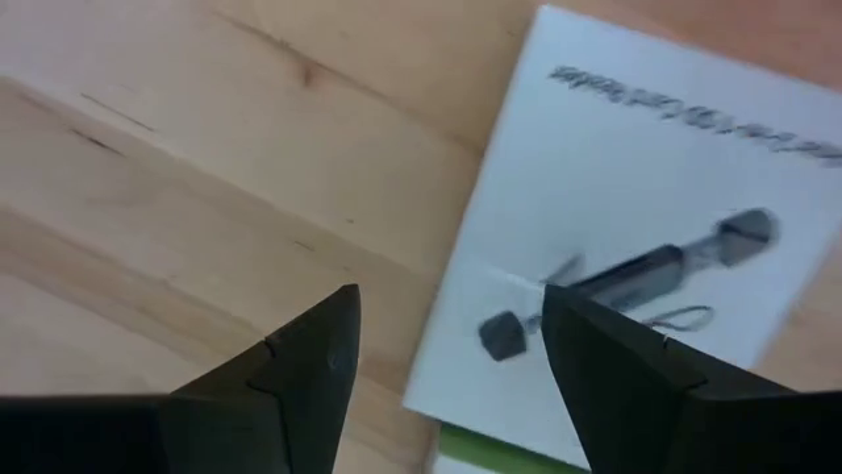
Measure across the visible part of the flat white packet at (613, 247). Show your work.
Actual size ~ 9.6 cm
Edges: (471, 198), (787, 307)
Size in the image = sqrt((787 - 471)**2 + (307 - 198)**2) = 334 px
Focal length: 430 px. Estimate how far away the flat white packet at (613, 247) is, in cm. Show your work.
Distance from the camera = focal length * actual size / size in the image = 430 * 9.6 / 334 = 12.4 cm
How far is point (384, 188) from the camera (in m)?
0.132
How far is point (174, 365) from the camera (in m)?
0.162
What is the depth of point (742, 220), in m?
0.116
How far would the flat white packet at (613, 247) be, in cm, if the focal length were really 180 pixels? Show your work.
Distance from the camera = focal length * actual size / size in the image = 180 * 9.6 / 334 = 5.2 cm
